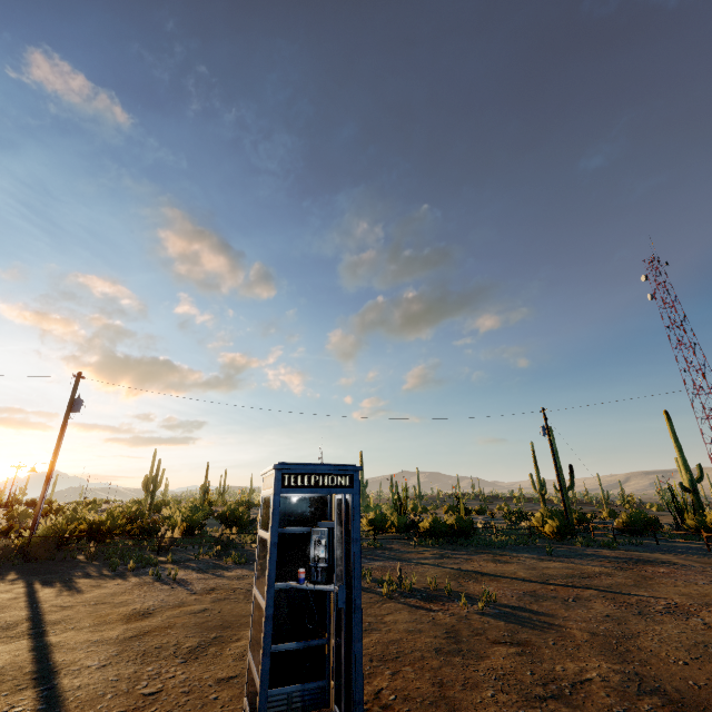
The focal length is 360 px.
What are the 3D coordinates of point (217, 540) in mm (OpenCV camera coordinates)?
(-6590, 8760, 16938)

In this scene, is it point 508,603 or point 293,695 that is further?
point 508,603

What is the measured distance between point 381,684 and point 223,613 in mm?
4792

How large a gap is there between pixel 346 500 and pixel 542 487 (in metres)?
47.4

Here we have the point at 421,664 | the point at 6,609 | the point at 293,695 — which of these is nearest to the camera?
the point at 293,695

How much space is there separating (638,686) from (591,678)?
21.2 inches

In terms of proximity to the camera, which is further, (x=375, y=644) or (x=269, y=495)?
(x=375, y=644)

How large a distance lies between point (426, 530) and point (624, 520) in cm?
1591

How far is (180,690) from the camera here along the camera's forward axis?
15.5 feet

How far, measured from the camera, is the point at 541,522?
82.7ft

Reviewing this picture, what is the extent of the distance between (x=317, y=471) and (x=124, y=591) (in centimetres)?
982

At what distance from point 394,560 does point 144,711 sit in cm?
1226

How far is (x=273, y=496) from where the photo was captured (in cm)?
373

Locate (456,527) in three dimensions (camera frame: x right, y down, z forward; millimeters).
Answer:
(6204, 10592, 21938)

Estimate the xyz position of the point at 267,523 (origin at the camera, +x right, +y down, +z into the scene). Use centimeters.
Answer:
(-97, 183, 390)

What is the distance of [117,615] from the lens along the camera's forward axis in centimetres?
775

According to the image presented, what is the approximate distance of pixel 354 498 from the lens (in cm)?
402

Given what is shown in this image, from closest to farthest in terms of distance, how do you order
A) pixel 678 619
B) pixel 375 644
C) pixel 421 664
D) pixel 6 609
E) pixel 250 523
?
pixel 421 664, pixel 375 644, pixel 678 619, pixel 6 609, pixel 250 523

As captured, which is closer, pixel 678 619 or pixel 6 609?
pixel 678 619

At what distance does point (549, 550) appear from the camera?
54.1 ft

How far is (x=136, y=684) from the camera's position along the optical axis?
488 cm

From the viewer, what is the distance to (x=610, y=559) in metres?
15.6

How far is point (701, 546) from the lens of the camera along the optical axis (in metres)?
20.4
